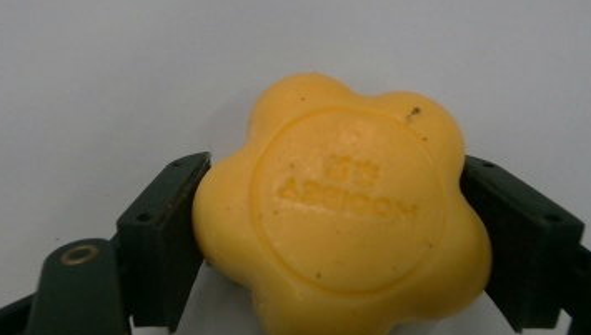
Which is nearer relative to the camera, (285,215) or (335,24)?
(285,215)

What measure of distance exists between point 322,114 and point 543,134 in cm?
8.6

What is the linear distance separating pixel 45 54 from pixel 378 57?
11.6 centimetres

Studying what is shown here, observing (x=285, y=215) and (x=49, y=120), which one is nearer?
(x=285, y=215)

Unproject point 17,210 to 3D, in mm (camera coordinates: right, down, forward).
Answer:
(-84, 13, 108)

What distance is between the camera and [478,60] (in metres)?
0.121

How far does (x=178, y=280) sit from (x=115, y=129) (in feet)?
0.212

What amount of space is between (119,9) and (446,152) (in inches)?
4.82

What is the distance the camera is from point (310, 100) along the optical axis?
7.3cm

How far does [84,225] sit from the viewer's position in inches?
4.19

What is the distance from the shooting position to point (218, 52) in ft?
0.402

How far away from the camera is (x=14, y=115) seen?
116mm

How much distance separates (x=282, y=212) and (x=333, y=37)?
8.0 cm

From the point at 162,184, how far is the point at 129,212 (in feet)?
0.036

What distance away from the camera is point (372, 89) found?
119 mm

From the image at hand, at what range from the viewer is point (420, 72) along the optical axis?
0.120 m

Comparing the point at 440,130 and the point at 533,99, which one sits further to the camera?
the point at 533,99

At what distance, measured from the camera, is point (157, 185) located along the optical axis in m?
0.077

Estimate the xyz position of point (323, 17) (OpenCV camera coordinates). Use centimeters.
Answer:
(1.0, -5.3, 12.6)

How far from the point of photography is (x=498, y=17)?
126 millimetres

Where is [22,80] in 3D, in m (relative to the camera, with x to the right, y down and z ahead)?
(-0.093, -0.030, 0.120)
